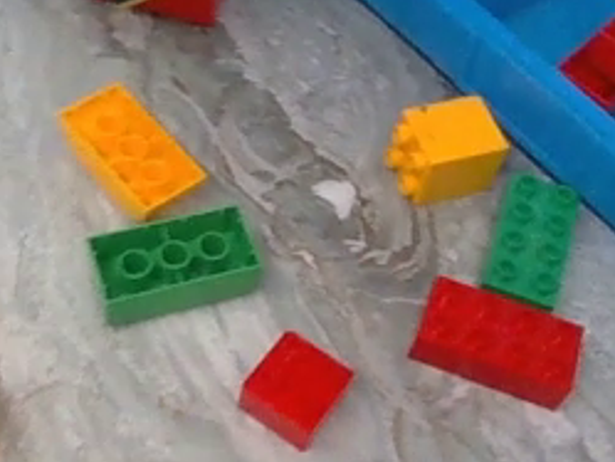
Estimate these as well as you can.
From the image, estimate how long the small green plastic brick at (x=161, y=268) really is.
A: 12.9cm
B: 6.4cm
B
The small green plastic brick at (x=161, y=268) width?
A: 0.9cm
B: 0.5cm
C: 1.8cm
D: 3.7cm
D
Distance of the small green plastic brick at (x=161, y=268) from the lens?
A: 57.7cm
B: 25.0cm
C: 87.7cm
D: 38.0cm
D
